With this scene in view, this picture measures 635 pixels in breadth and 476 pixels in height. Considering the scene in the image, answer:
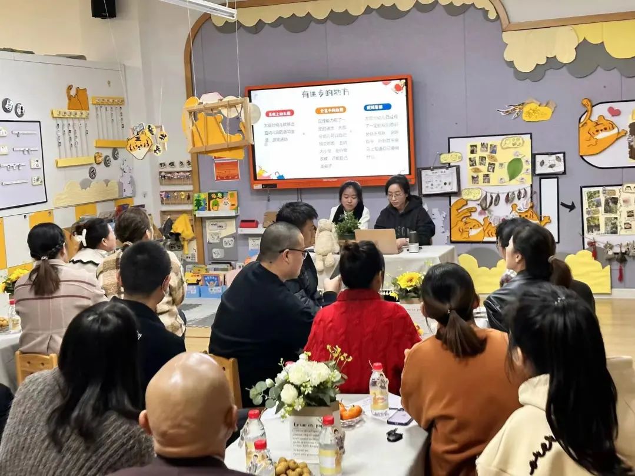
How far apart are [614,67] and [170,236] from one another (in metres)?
5.28

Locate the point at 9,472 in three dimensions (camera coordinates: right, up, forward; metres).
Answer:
(-0.88, -0.67, 1.96)

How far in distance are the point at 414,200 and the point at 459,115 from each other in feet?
5.11

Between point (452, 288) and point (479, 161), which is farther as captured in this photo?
point (479, 161)

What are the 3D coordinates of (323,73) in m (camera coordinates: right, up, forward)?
(0.07, 1.86, 7.70)

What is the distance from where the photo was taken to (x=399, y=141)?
24.3ft

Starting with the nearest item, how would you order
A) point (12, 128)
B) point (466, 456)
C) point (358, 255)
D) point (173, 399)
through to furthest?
point (173, 399) → point (466, 456) → point (358, 255) → point (12, 128)

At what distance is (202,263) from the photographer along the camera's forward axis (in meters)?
8.46

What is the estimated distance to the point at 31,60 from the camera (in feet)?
22.2

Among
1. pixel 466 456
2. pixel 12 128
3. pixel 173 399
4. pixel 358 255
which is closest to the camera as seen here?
pixel 173 399

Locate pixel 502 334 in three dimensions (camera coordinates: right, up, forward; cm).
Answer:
(66, -34, 242)

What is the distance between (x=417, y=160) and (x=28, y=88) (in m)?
4.06

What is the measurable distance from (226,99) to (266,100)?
2.70 m

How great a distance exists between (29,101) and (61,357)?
536 centimetres

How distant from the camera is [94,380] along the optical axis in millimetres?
2002

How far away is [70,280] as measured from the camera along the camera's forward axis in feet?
13.2

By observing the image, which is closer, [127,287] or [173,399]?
[173,399]

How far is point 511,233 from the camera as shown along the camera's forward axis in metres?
3.51

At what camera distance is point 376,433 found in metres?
2.53

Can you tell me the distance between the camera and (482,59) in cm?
714

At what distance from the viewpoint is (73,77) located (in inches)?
289

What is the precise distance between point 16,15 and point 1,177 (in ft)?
9.59
